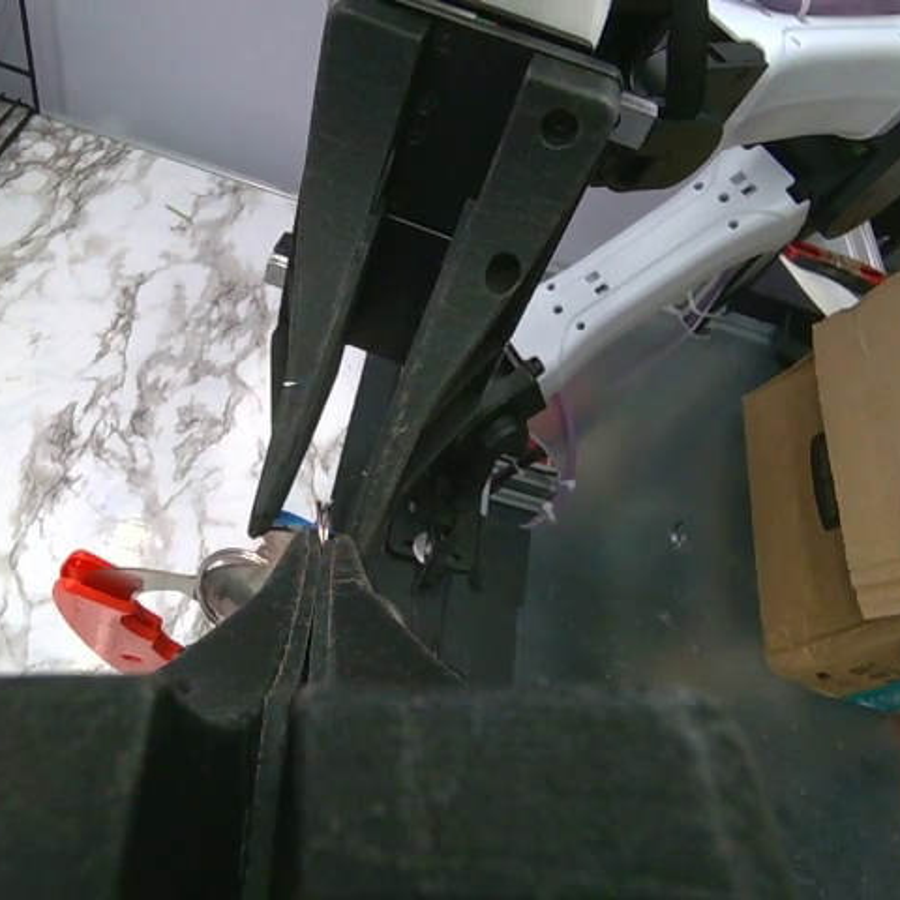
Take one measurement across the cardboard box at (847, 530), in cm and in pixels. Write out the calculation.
True size ≈ 30.7 cm
Edge pixels: (847, 312), (847, 698)
Apparent size = 698 - 312 = 386 px
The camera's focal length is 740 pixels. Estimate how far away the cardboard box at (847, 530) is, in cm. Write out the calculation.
Depth = focal length × true size / apparent size = 740 × 30.7 / 386 = 58.9 cm
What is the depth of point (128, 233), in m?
0.652
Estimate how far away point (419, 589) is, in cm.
54.7
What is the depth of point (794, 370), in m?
0.653
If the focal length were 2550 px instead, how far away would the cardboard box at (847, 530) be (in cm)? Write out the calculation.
Depth = focal length × true size / apparent size = 2550 × 30.7 / 386 = 202.8 cm
